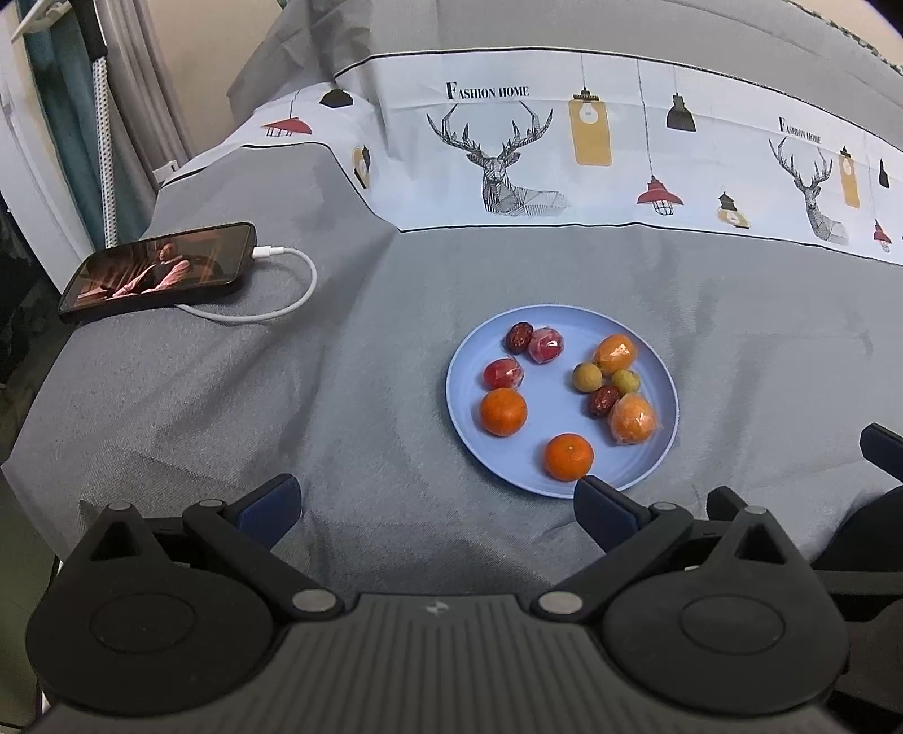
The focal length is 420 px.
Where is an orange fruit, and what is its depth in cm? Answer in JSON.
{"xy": [569, 452], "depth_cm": 29.9}
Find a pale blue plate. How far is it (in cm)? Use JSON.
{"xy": [553, 403], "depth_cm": 35.8}
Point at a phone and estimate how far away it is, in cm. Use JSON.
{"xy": [196, 266], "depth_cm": 25.2}
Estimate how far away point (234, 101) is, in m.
0.601
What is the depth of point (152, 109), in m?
0.613
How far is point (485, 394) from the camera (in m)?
0.363
